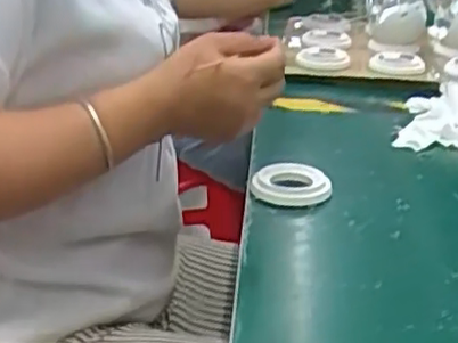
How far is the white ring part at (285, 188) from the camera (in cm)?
70.6
